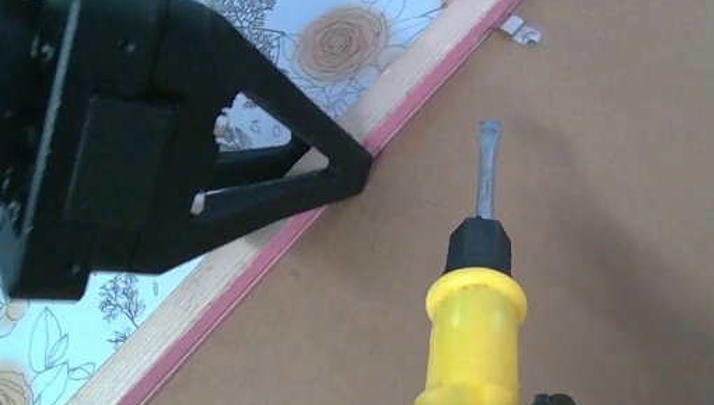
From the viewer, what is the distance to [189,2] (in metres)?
0.134

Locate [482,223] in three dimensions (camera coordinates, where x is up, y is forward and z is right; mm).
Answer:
(-4, 124, 26)

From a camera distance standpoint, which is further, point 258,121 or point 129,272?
point 258,121

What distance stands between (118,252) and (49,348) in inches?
4.61

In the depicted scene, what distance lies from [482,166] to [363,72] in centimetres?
10.8

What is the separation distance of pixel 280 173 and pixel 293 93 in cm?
4.7

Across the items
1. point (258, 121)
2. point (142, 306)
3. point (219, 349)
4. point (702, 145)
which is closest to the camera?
point (702, 145)

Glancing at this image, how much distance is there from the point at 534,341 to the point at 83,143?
121 mm

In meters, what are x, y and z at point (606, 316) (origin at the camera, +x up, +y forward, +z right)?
(-0.032, 0.159, 0.070)

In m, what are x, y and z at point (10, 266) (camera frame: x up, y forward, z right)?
(-0.013, 0.127, -0.068)

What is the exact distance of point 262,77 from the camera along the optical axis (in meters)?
0.157

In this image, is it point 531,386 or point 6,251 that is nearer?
point 6,251

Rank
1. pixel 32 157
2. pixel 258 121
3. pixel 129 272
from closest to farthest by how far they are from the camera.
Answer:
pixel 32 157, pixel 129 272, pixel 258 121

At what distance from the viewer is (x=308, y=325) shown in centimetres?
19.2

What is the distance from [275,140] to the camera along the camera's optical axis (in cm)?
24.5

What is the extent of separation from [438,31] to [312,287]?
0.107 m

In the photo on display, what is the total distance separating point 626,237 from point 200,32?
12.5cm

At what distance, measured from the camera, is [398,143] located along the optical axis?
212 mm

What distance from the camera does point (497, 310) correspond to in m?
0.103

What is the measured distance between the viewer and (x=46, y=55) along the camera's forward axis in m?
0.128

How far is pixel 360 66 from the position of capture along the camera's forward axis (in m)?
0.249

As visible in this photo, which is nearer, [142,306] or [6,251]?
[6,251]

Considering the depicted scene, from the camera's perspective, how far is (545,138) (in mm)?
192
